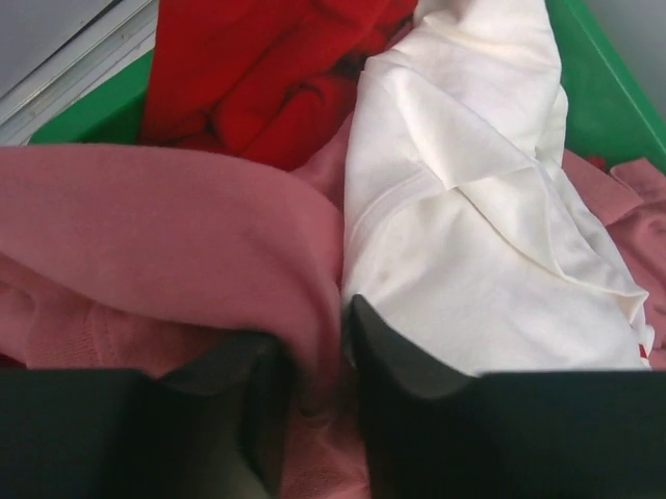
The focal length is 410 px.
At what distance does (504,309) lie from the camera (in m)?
0.160

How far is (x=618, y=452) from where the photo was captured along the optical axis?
0.030 metres

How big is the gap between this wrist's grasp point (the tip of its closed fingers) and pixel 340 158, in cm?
5.9

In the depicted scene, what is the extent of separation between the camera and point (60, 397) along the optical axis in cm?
3.3

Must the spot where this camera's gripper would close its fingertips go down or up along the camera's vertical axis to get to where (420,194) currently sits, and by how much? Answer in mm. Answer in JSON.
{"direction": "up", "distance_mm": 39}

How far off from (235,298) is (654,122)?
22.9 centimetres

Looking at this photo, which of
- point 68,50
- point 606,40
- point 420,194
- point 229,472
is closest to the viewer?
point 229,472

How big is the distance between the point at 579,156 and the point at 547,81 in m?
0.067

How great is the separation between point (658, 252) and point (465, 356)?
0.160 meters

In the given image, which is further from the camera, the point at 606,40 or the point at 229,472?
the point at 606,40

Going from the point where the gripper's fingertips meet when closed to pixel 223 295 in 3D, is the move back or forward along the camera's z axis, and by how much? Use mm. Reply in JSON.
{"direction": "back", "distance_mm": 38}

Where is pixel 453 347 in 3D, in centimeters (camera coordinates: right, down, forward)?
(4.7, 3.4, 14.8)

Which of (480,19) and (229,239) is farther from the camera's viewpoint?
(480,19)

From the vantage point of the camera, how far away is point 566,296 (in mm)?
172

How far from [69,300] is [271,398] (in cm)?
8.0

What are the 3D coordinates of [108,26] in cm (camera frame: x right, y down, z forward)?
(-13.1, -13.7, 24.4)

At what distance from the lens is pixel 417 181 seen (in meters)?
0.150

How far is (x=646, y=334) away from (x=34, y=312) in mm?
256

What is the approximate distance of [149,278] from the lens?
0.362ft

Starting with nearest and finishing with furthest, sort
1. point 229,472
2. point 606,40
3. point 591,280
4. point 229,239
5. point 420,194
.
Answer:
point 229,472
point 229,239
point 420,194
point 591,280
point 606,40

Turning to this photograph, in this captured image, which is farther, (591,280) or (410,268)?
(591,280)

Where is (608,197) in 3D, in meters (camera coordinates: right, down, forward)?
(0.155, -0.031, 0.221)

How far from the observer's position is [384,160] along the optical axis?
15.2cm

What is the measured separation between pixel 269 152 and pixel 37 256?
100 millimetres

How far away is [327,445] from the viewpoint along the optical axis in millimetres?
118

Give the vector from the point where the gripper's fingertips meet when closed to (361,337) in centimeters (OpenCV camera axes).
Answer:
(1.1, 0.4, -4.3)

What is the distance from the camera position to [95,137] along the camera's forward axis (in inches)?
6.30
